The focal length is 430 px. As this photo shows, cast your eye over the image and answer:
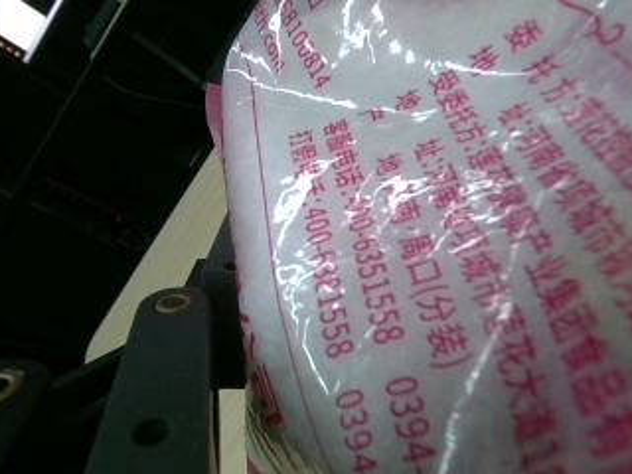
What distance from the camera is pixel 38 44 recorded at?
153.0cm

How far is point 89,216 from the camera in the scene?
1800 millimetres

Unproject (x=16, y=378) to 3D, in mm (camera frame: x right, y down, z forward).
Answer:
(-43, 20, 61)

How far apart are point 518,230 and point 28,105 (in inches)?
79.53

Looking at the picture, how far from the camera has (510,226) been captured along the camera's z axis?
0.213 ft

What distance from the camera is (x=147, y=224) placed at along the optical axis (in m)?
1.88

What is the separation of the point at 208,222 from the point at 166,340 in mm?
352

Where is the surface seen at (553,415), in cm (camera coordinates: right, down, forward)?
(3.1, 2.3, 5.6)

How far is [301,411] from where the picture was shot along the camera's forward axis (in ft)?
0.22

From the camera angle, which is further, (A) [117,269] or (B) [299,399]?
(A) [117,269]

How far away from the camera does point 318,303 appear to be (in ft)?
0.23

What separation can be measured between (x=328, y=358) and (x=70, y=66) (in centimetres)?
191.0

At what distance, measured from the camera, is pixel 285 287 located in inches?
2.96

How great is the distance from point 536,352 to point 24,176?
1.27 metres

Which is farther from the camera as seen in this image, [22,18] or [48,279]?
[22,18]

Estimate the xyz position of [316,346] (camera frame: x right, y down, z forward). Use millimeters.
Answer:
(0, 17, 68)

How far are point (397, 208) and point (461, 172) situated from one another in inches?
0.47

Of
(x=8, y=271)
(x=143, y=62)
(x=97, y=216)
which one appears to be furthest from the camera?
(x=97, y=216)

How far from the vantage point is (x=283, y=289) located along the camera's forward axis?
0.246ft

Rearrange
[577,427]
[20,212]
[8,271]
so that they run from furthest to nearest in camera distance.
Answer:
[8,271] → [20,212] → [577,427]

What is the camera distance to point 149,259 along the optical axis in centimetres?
48.1

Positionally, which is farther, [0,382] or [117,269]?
[117,269]
